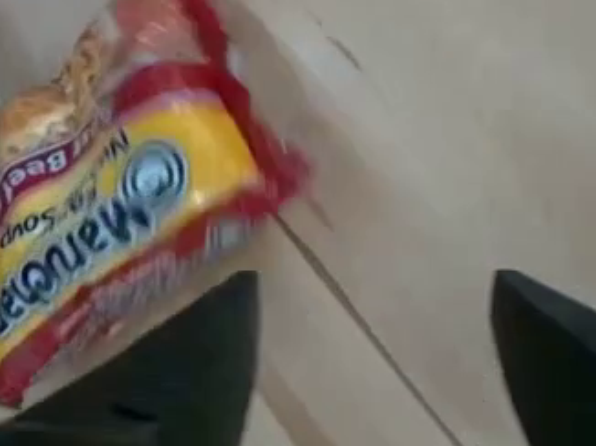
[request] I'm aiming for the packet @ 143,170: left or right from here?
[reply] left
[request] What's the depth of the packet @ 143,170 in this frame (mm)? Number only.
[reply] 187
